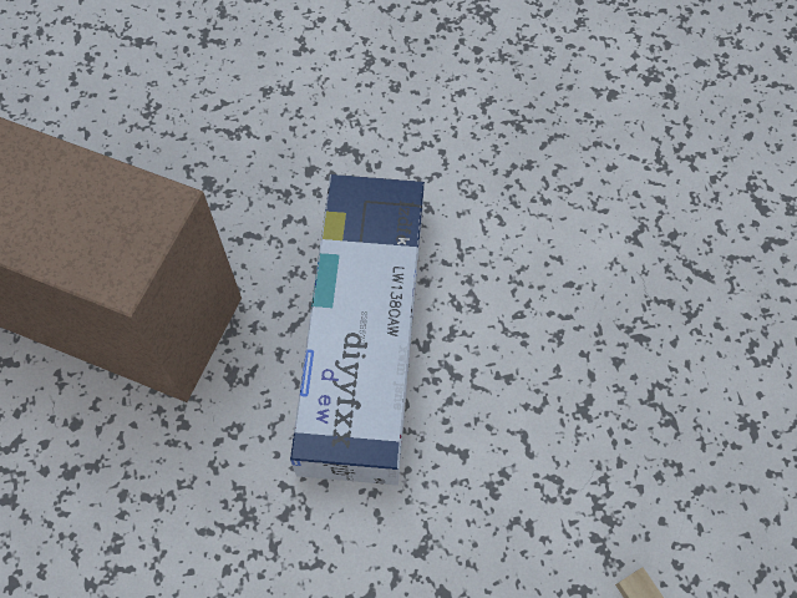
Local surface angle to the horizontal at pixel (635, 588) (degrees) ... 0 deg
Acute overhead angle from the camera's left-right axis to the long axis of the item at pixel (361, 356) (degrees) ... 85 deg
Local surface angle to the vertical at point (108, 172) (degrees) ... 90 deg
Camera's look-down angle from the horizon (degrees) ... 66 deg
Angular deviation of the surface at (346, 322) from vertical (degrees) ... 90 deg
